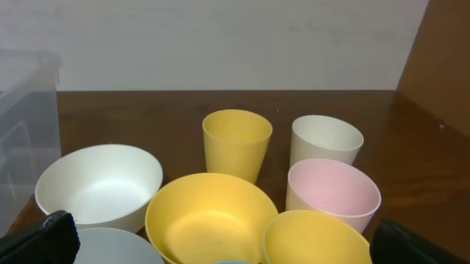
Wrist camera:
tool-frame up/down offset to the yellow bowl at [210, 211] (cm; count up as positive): -15.0
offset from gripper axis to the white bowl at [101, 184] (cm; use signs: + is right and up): (-13.8, -13.6)
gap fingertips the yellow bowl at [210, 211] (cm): 24.6
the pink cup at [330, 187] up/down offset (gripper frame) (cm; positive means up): -11.0
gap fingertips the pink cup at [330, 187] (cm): 24.1
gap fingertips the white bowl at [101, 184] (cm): 29.6
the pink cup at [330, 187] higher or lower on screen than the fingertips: higher
